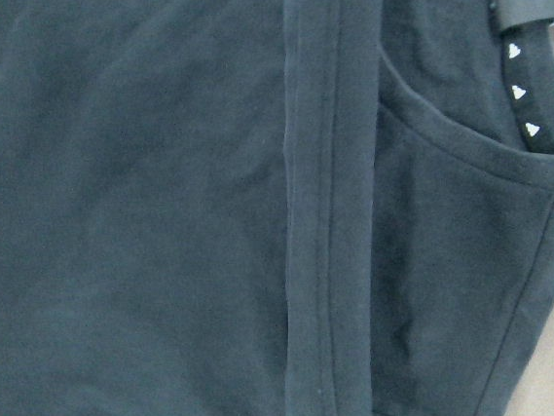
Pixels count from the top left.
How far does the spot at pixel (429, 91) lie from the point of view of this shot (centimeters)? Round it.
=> 21 centimeters from the camera.
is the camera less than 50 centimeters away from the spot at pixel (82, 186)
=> yes
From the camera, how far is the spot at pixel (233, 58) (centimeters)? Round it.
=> Roughly 23 centimeters.
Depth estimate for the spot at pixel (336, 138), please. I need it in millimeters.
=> I'd say 191 millimeters.
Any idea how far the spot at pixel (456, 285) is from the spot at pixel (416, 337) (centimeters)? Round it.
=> Straight line: 3 centimeters.
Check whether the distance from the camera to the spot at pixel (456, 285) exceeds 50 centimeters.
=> no
